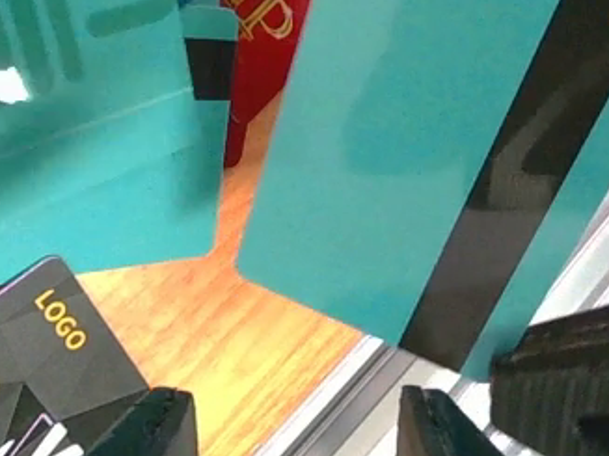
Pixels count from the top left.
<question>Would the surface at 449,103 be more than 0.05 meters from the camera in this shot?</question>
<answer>yes</answer>
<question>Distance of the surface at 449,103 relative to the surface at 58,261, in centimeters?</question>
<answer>7.9 centimeters</answer>
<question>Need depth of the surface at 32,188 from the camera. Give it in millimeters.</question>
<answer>130 millimeters</answer>
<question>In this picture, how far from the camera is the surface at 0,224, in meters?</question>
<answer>0.129 meters</answer>
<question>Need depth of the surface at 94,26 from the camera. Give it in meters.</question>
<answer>0.125 meters</answer>
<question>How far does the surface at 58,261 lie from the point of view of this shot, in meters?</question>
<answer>0.140 meters</answer>
